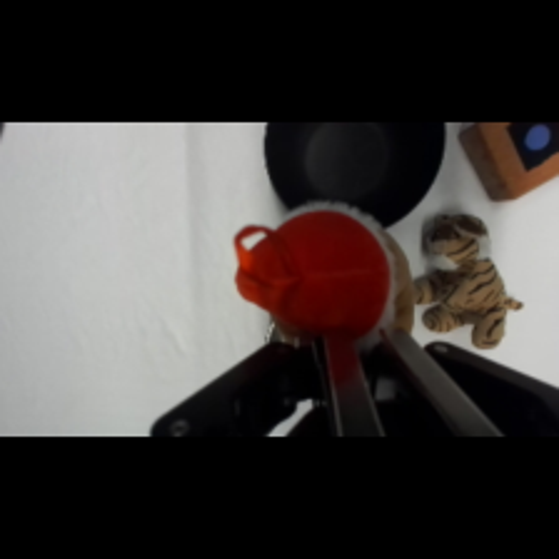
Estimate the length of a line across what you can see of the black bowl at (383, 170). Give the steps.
True span ~ 16.6 cm
Opposite edges: (270, 174), (435, 174)
Span in pixels = 435 - 270 = 165 px
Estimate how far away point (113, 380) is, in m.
0.440
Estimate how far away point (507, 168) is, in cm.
31.1
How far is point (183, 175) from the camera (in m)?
0.380
